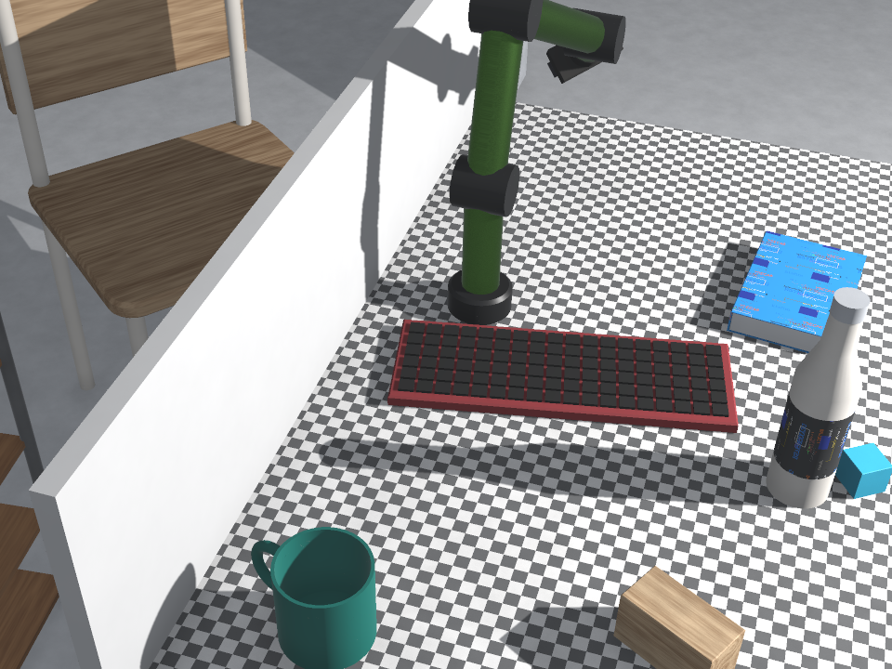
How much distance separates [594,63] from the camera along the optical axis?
1.506 meters

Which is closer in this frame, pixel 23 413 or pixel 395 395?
pixel 395 395

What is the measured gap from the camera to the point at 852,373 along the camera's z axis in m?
1.062

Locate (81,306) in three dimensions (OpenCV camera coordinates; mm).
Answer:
(-761, -59, 2527)

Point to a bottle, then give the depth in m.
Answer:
(819, 408), 1.076 m

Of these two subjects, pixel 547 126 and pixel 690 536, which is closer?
pixel 690 536

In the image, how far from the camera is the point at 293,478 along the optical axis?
1174 millimetres

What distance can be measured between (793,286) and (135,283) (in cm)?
97.7

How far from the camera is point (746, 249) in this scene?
58.48 inches

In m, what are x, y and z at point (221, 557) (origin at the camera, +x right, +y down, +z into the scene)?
(-0.203, 0.202, 1.096)

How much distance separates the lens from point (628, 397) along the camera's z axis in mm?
1248

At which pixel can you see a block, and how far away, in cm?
[863, 470], 114.7 cm

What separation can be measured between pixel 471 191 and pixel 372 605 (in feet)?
1.525

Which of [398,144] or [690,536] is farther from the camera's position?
[398,144]

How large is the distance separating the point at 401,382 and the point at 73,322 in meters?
1.156

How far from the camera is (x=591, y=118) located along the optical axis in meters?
1.729

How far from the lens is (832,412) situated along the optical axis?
1.075m

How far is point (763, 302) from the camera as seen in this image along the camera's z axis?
4.458 ft

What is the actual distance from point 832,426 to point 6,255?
206.3 cm
